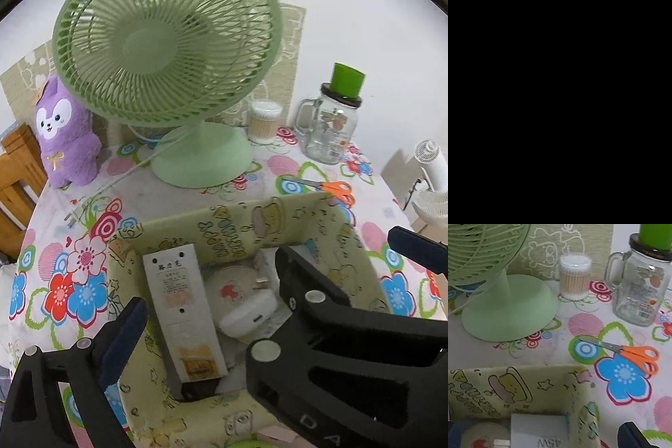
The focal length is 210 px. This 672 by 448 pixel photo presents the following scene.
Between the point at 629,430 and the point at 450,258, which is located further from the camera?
the point at 450,258

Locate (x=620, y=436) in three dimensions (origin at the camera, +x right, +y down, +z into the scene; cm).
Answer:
(3.6, 5.6, 10.7)

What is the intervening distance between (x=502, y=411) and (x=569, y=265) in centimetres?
25.5

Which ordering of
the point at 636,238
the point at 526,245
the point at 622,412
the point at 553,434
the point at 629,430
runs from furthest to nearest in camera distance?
the point at 526,245 → the point at 636,238 → the point at 622,412 → the point at 553,434 → the point at 629,430

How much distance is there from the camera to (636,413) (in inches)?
9.26

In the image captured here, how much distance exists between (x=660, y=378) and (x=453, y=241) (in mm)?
302

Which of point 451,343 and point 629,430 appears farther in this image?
point 451,343

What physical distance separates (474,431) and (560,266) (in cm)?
29.1

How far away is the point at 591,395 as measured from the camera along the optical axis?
14.9cm

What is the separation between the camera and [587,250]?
0.40 meters

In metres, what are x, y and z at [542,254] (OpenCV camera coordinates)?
(-0.032, -0.168, 0.404)

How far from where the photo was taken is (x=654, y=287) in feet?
0.92

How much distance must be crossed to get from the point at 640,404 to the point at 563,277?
0.24 m

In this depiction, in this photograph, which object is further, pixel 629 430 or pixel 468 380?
pixel 468 380

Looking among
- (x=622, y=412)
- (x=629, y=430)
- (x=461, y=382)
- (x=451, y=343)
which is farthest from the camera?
(x=451, y=343)

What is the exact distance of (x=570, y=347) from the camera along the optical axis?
0.31 meters

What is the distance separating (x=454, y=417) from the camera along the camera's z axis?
0.20 metres

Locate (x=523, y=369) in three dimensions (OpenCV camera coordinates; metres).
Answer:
(-0.029, 0.026, 0.163)

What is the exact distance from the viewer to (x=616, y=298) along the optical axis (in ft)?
1.14

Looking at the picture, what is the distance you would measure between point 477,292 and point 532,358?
0.609 feet

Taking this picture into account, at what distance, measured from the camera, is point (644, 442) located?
0.281ft

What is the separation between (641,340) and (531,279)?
9.06 inches

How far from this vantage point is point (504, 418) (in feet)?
0.67
